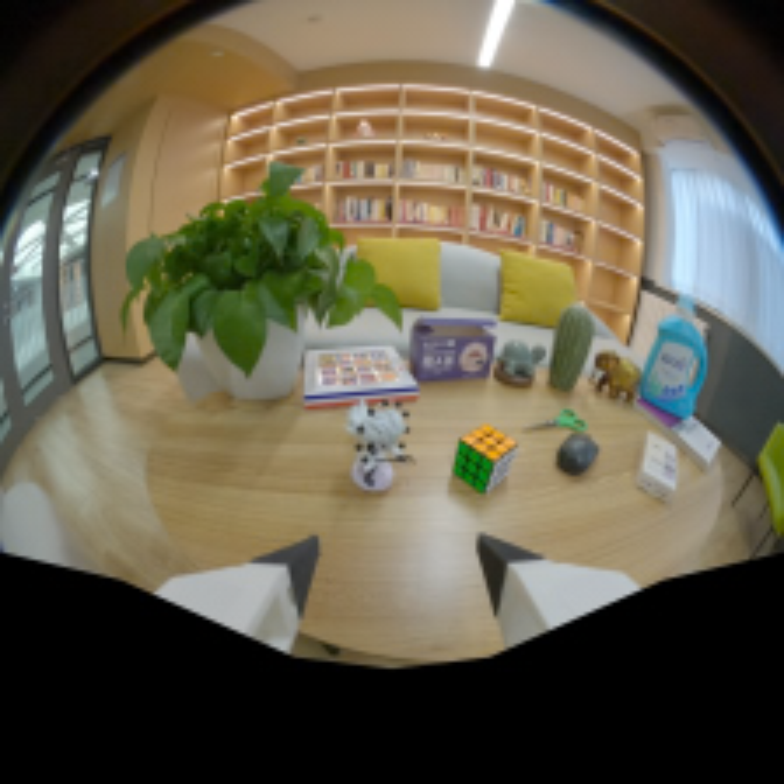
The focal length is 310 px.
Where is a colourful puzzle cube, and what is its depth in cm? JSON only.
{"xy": [484, 460], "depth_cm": 32.1}
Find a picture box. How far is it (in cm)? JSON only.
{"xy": [358, 372], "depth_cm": 54.4}
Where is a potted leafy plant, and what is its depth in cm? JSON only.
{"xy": [253, 299], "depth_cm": 31.2}
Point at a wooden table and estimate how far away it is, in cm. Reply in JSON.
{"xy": [211, 509], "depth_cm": 28.7}
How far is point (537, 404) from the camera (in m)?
0.525
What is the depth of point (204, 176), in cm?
174.0
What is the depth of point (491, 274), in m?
1.332
